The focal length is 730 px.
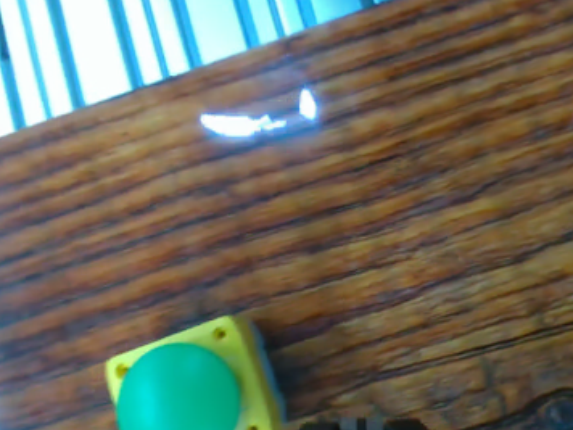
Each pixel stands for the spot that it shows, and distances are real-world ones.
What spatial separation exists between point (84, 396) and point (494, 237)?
0.27 meters

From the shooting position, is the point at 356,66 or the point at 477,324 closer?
the point at 477,324

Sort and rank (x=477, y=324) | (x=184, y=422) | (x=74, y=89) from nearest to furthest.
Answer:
(x=184, y=422) < (x=477, y=324) < (x=74, y=89)

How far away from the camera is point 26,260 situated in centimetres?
47.6

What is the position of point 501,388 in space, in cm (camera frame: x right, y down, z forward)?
(12.8, 10.4, 42.2)

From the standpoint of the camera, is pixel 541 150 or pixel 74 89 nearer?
pixel 541 150

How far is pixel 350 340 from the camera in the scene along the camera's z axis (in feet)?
1.44

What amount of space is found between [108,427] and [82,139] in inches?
7.08

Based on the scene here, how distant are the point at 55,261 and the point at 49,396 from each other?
0.08 meters

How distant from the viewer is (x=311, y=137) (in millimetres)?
464

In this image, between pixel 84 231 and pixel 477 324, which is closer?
pixel 477 324

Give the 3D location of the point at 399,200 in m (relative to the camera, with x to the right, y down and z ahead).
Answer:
(0.071, -0.009, 0.450)

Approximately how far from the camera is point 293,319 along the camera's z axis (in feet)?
1.47

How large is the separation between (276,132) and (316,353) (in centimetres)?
14.1

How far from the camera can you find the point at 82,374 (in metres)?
0.46

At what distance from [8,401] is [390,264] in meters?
0.24

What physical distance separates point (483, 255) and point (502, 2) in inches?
6.49

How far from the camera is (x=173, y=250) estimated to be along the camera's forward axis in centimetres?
46.4

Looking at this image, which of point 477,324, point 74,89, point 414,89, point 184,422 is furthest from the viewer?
point 74,89

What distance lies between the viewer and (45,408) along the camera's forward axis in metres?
0.46

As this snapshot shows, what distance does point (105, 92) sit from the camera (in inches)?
19.25

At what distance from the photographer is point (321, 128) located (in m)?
0.46

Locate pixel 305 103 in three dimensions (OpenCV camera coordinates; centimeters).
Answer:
(1.2, -7.1, 46.8)
